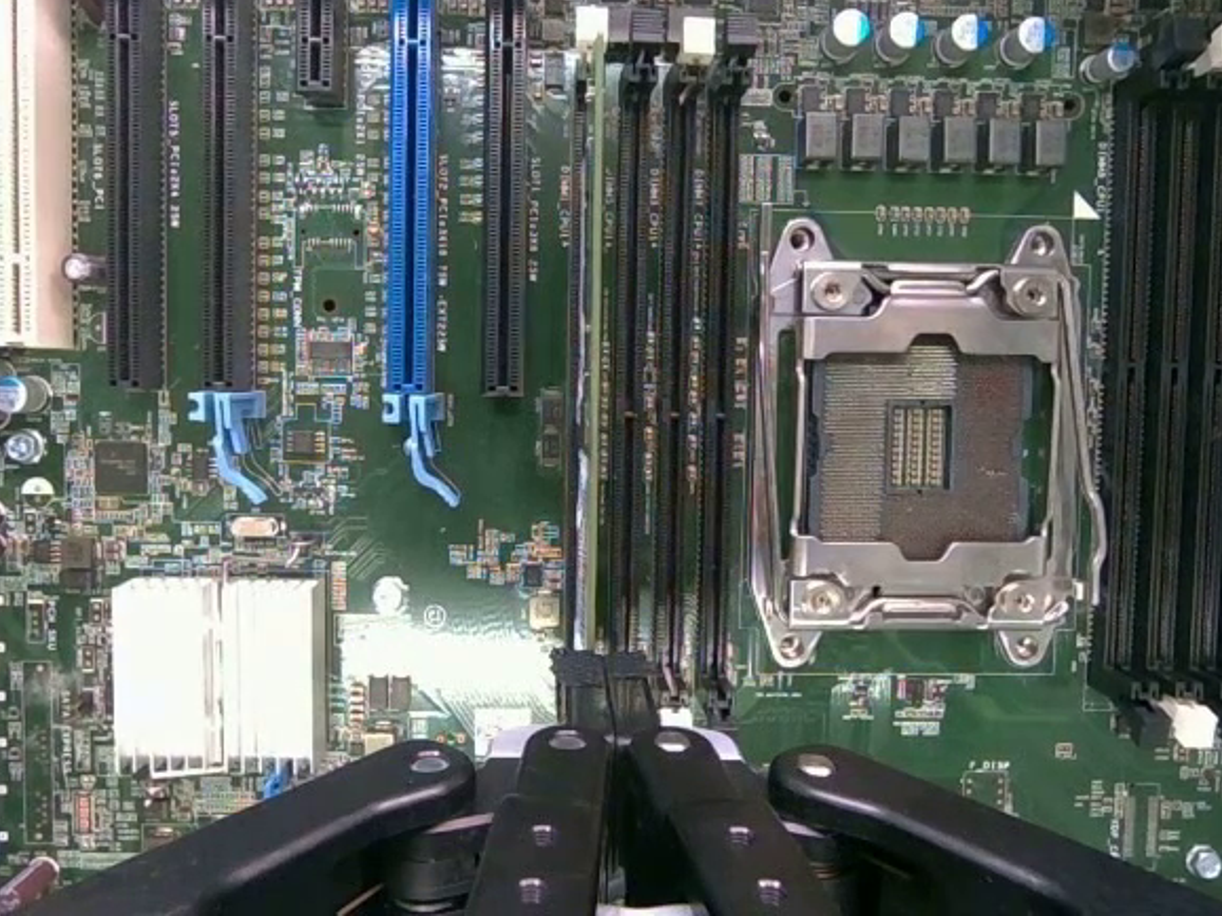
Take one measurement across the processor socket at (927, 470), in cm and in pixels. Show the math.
Real size ~ 8.3 cm
Edges: (927, 264), (927, 627)
Apparent size = 627 - 264 = 363 px
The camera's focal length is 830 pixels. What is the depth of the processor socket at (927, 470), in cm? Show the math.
Distance = focal length * real size / apparent size = 830 * 8.3 / 363 = 19.0 cm
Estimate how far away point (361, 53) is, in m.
0.186
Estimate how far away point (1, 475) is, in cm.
18.8
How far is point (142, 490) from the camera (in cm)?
18.9
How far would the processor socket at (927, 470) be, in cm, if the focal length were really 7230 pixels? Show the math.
Distance = focal length * real size / apparent size = 7230 * 8.3 / 363 = 165.3 cm
